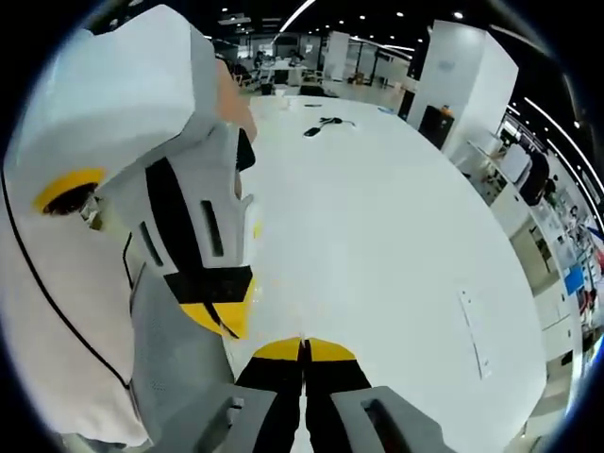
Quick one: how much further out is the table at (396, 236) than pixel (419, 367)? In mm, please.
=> 197 mm
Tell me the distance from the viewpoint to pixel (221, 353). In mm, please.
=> 312 mm
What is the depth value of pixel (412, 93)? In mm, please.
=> 2134 mm
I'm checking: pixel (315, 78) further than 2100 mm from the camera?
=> yep
